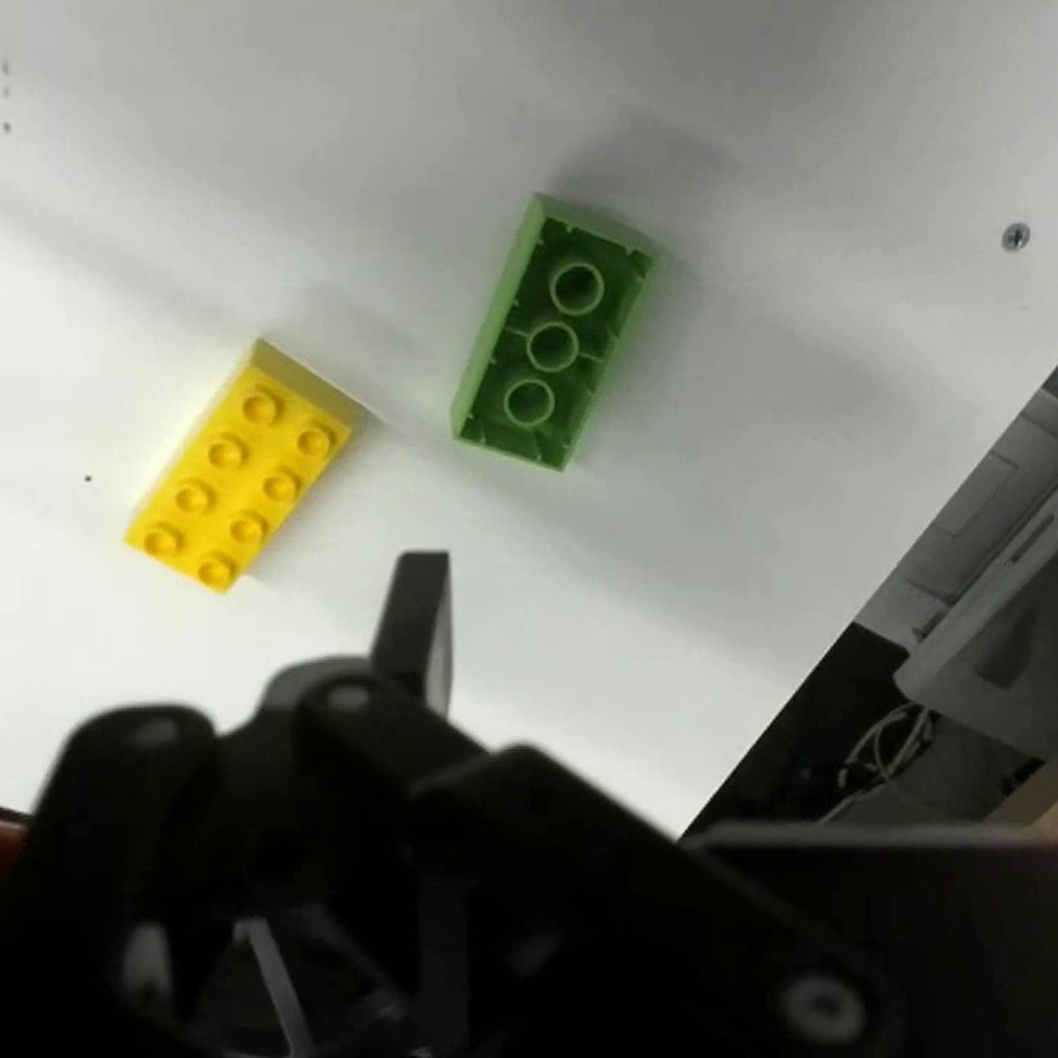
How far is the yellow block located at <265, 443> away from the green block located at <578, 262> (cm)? About 9.4 cm
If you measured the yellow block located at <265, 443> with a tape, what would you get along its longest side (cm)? About 6.6 cm
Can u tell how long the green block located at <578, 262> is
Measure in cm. About 6.5 cm
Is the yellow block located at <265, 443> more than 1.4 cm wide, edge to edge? Yes
